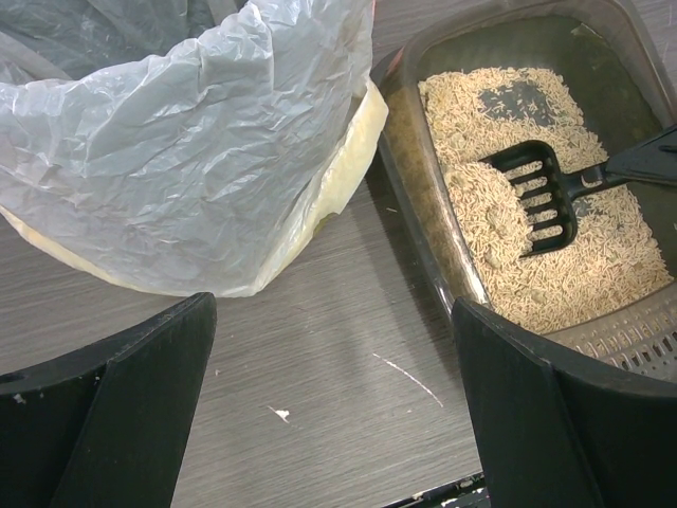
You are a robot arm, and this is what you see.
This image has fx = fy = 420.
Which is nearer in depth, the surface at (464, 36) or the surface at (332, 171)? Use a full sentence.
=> When the surface at (464, 36) and the surface at (332, 171) are compared by distance to the camera, the closer is the surface at (332, 171).
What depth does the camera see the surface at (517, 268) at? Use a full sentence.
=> The z-distance from the camera to the surface at (517, 268) is 382 mm.
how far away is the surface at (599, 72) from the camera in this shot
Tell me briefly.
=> The camera depth at the surface at (599, 72) is 408 mm.
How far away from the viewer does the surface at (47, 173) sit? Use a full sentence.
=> Relative to the camera, the surface at (47, 173) sits at a depth of 141 mm.
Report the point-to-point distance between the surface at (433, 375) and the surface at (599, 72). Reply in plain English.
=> Straight-line distance, the surface at (433, 375) to the surface at (599, 72): 340 mm.
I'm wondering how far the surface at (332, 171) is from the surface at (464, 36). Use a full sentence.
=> The surface at (464, 36) and the surface at (332, 171) are 201 mm apart.
